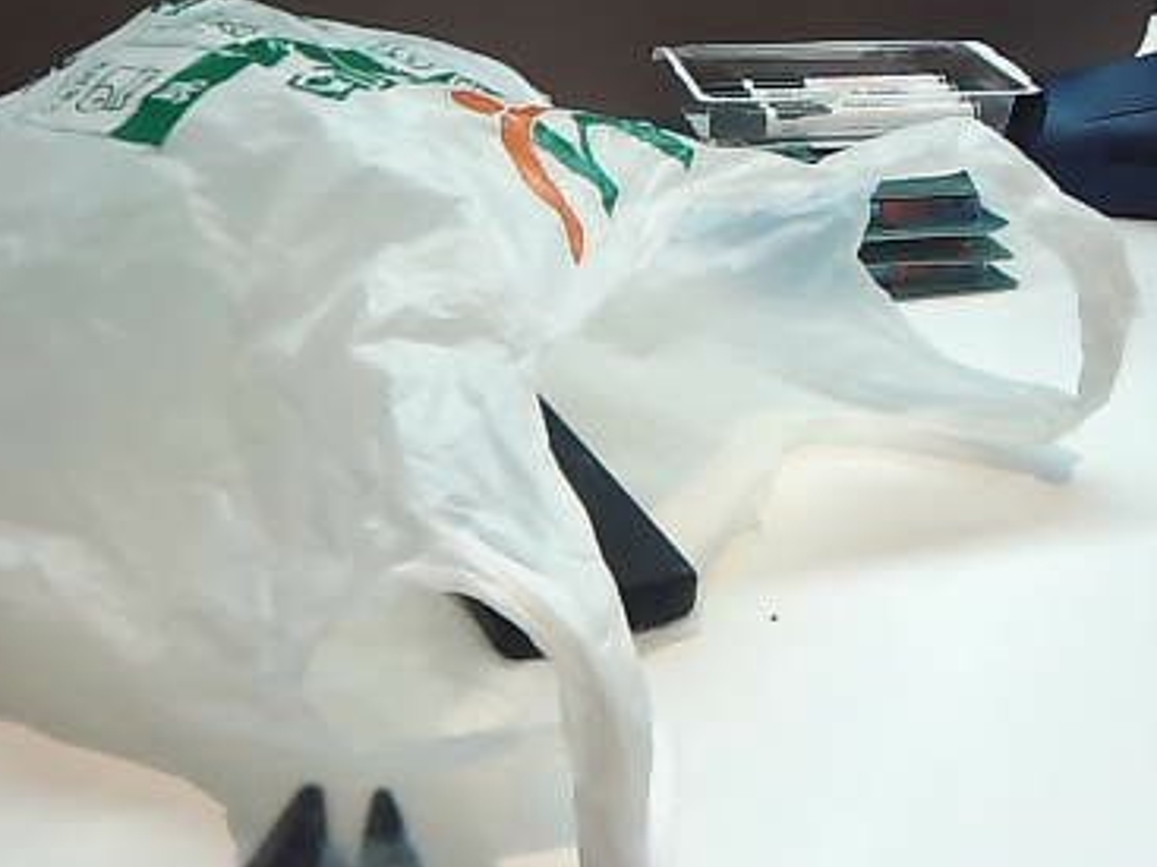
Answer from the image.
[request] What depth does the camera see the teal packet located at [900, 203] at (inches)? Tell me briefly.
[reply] Depth: 27.2 in.
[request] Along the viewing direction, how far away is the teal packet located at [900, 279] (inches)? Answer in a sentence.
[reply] It's about 27.0 in away.
